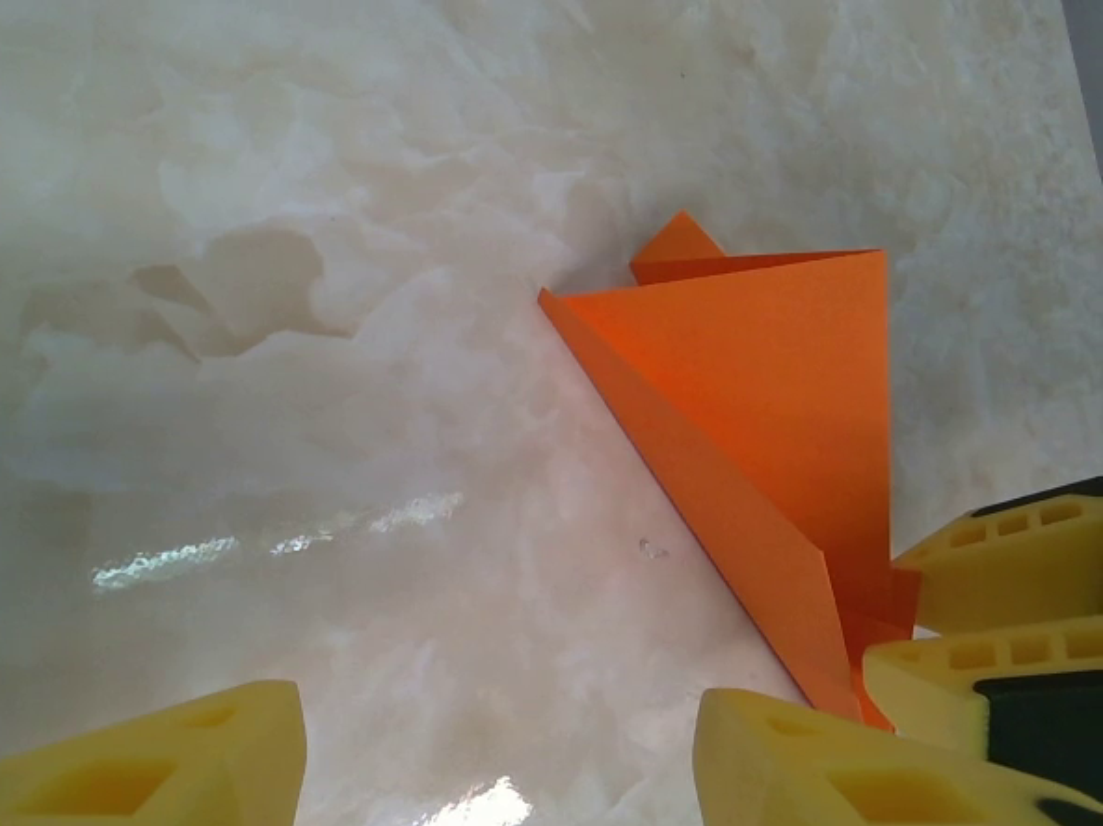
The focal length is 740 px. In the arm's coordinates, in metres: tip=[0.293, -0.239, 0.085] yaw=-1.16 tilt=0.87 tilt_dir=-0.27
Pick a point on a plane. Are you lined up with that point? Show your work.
Plane: at (769, 400)
Going straight down, the gripper lands at: (292, 668)
Gap right in the picture ≈ 0.103 m
Gap up in the picture ≈ 0.064 m
Picture right, in the arm's axes = (cos(yaw), sin(yaw)) = (cos(-1.16), sin(-1.16)) = (0.399, -0.917)
Picture up, in the arm's axes = (-sin(yaw), cos(yaw)) = (0.917, 0.399)
Move = gap right * picture right + gap up * picture up = 0.103 * (0.399, -0.917) + 0.064 * (0.917, 0.399) = (0.100, -0.069) m
New position = tip + move = (0.293, -0.239) + (0.100, -0.069) = (0.393, -0.308) m
Length of the move = sqrt(0.100^2 + (-0.069)^2) = 0.121 m
Lined up (within 0.02 m)? 0.121 >= 0.02, so no
